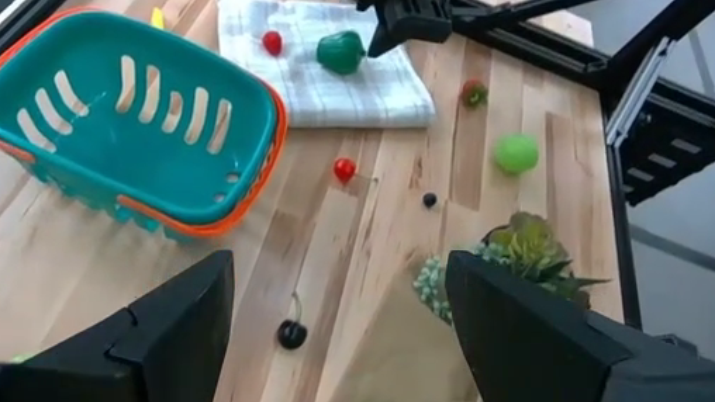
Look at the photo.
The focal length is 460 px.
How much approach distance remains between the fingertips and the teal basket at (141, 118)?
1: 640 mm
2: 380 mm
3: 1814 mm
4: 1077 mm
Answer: 2
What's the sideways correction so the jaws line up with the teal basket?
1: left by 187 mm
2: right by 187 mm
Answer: 1
